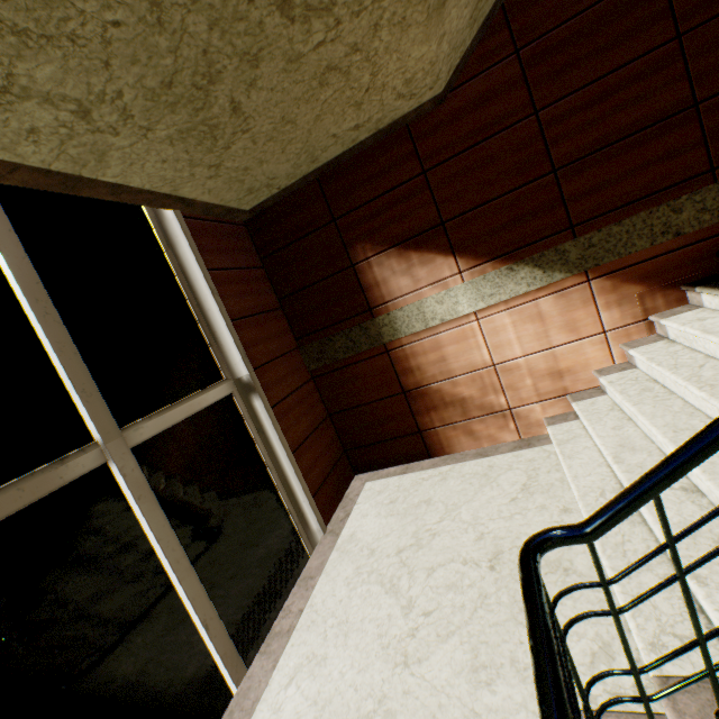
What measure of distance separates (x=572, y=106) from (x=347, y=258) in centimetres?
231

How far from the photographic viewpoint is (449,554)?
265 centimetres

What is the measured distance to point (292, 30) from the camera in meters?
1.79

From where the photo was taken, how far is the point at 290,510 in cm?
349

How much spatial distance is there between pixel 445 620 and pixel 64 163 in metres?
3.46

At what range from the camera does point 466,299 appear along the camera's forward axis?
356 centimetres

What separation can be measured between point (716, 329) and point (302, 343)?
11.7 ft

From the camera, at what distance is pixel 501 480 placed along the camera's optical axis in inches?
128

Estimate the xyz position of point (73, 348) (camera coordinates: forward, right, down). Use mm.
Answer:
(2168, -1724, -64)

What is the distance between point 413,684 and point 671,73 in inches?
177

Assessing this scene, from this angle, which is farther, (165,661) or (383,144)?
(383,144)

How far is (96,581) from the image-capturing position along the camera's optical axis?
1955mm

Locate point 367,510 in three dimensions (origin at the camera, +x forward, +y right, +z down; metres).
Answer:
(3.65, 0.09, 1.53)

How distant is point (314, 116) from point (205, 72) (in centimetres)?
95

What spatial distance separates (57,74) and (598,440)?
370 cm

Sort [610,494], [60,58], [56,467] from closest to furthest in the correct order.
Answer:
1. [60,58]
2. [56,467]
3. [610,494]

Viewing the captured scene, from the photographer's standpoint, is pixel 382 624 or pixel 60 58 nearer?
pixel 60 58

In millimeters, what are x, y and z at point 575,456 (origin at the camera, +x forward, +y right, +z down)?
(2865, 1724, 775)

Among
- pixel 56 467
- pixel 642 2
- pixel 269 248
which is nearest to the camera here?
pixel 56 467

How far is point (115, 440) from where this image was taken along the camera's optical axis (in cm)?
221

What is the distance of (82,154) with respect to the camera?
203 centimetres

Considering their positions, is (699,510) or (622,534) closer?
(699,510)

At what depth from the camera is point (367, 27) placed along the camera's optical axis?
1.97 m
